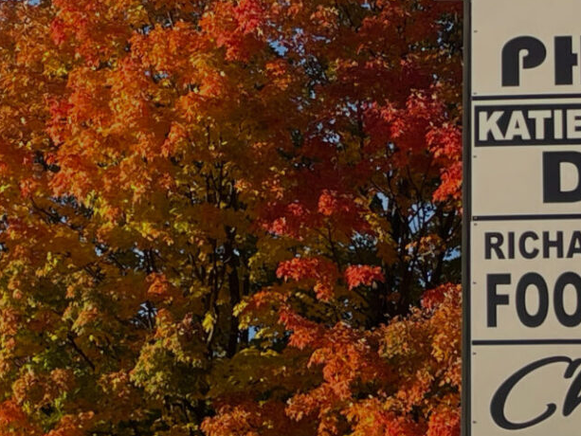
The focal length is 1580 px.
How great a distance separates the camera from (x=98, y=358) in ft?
64.8

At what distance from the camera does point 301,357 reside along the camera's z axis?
19.4 m

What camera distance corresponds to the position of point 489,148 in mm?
8106

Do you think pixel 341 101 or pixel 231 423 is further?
pixel 341 101

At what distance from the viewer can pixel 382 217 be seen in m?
21.5

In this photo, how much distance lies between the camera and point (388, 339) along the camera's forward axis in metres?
17.3

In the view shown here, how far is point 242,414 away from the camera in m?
17.7

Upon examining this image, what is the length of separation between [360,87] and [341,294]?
2.79m

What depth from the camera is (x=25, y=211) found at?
65.7 ft

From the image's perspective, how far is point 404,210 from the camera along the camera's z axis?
21.8m

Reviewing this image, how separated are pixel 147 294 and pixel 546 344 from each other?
12.2 m

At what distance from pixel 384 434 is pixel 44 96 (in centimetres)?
803

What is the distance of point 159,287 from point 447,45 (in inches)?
238

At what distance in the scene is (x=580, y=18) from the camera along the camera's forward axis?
8.33m

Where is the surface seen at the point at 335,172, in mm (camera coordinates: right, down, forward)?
(559, -574, 19838)

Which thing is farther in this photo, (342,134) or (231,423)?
(342,134)

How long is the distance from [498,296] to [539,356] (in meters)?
0.36

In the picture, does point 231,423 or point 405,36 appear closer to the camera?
point 231,423

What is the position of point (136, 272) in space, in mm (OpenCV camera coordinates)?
(-1939, 685, 19906)

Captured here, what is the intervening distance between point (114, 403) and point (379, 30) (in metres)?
6.46

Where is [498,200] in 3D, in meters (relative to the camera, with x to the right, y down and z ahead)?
(1.05, -0.09, 7.98)
